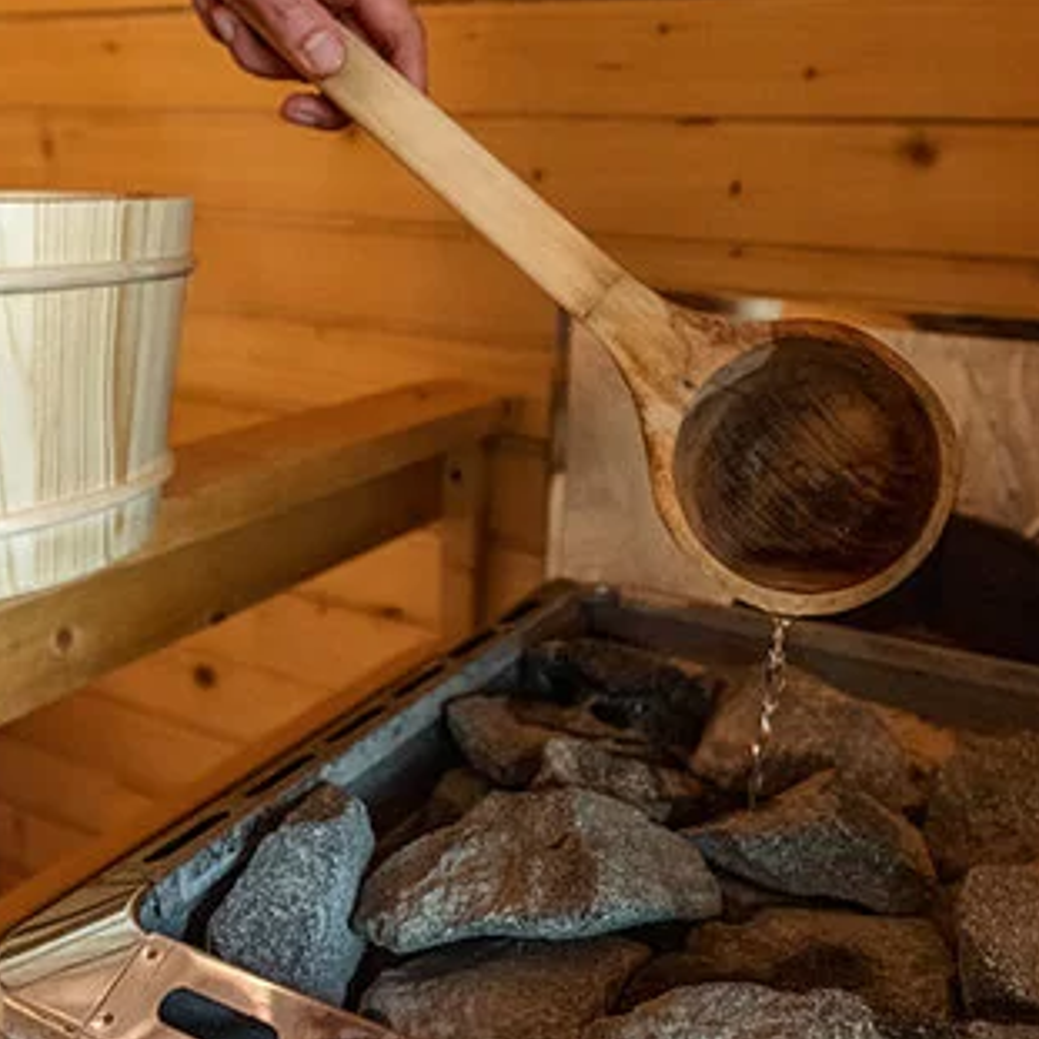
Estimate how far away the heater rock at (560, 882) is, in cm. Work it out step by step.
Opposite edges: (354, 914), (718, 882)
Physical size ≈ 19.1 cm
Size in pixels = √((718 − 354)² + (914 − 882)²) = 365 px
Focal length ≈ 1290 px
Distance from the camera = focal length × physical size ÷ size in pixels = 1290 × 19.1 ÷ 365 = 67.5 cm
